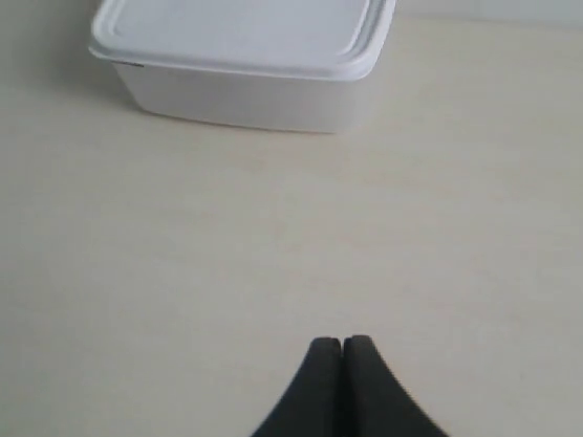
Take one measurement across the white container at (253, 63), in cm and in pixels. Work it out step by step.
Real span: about 16.5 cm
Opposite edges: (114, 66), (374, 66)
Apparent span = 374 - 114 = 260 px
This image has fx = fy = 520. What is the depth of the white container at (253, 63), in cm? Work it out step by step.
Depth = focal length * real span / apparent span = 520 * 16.5 / 260 = 33.0 cm
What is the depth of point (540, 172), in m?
0.326
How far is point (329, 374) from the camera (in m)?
0.097
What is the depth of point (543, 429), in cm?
25.6
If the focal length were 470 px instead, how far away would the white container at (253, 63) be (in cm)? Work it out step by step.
Depth = focal length * real span / apparent span = 470 * 16.5 / 260 = 29.8 cm
